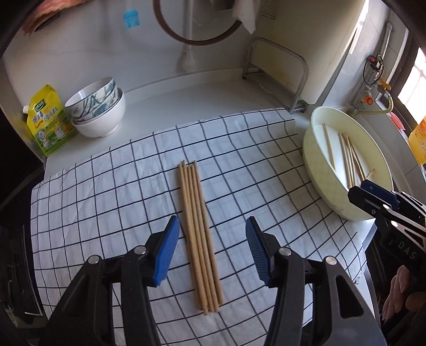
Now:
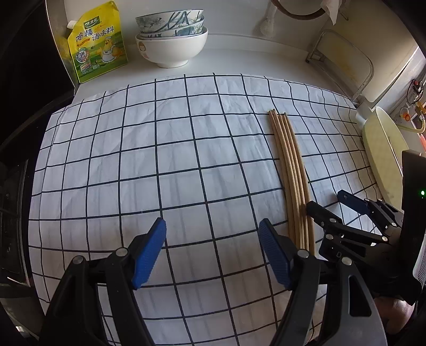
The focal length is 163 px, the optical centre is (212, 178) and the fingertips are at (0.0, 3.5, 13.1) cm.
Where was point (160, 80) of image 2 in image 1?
[94, 157]
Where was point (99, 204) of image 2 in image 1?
[73, 258]
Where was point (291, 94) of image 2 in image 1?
[204, 135]
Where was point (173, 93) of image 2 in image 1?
[104, 168]
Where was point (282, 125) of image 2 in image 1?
[188, 175]
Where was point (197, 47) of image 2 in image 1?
[118, 114]
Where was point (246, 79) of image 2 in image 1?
[157, 137]
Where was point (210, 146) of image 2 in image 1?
[128, 212]
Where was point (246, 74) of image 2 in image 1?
[157, 132]
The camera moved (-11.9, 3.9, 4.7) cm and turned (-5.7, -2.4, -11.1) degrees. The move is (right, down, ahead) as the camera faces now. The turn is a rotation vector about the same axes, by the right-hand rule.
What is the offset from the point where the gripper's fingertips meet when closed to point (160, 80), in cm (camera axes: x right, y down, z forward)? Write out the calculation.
In image 1: (94, 157)
Lens distortion: too large to triangulate
Depth ≈ 19.9 cm
Right of the camera ≈ -7.5 cm
Down from the camera ≈ -14.3 cm
Offset = (right, down, depth) - fingertips = (-7.5, -14.3, 19.9) - (0.0, 3.5, 13.1) = (-7.5, -17.8, 6.8) cm
If I closed now, would that point be between the fingertips? no
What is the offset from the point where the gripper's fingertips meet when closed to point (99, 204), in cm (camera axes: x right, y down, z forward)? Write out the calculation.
In image 1: (73, 258)
Lens distortion: too large to triangulate
Depth ≈ 13.9 cm
Right of the camera ≈ -11.8 cm
Down from the camera ≈ 2.7 cm
Offset = (right, down, depth) - fingertips = (-11.8, 2.7, 13.9) - (0.0, 3.5, 13.1) = (-11.8, -0.8, 0.8) cm
If I closed now, would that point be between the fingertips? no
